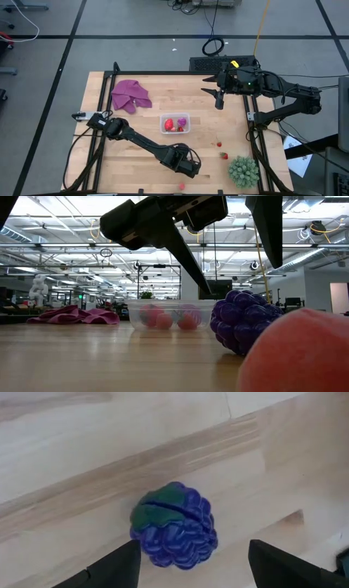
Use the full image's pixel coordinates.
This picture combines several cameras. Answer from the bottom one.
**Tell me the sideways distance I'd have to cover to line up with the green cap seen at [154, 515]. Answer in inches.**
0.9 inches to the left, roughly.

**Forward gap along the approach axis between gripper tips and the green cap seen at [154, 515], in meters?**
0.020 meters along the approach axis.

